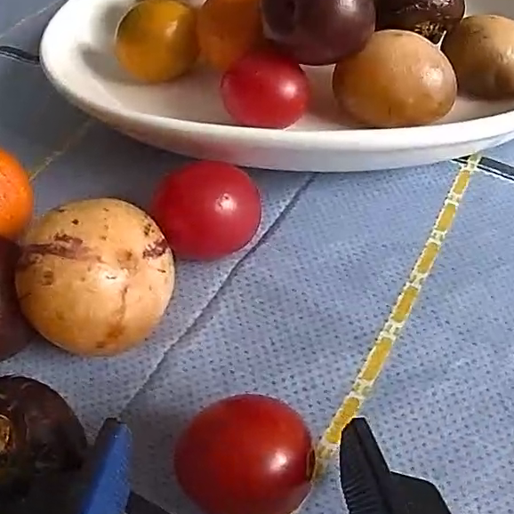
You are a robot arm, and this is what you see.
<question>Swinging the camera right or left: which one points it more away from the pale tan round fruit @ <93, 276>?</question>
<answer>right</answer>
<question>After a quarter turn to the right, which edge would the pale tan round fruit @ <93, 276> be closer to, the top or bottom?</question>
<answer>top</answer>
